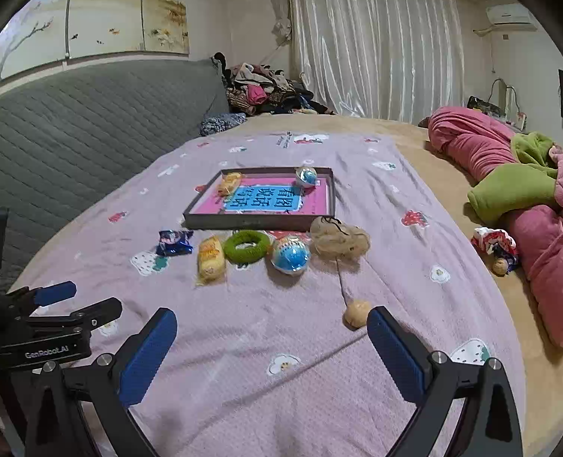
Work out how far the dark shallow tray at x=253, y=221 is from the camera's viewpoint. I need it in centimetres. Roughly 42.9 cm
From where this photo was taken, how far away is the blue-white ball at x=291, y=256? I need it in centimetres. Roughly 29.1 cm
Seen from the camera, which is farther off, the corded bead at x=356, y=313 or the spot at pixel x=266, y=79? The spot at pixel x=266, y=79
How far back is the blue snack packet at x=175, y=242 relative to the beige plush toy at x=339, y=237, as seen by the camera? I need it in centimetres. Roughly 7.0 cm
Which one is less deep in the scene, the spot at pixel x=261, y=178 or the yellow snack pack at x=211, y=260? The yellow snack pack at x=211, y=260
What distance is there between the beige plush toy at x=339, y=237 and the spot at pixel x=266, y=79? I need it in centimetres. Roughly 206.9 cm
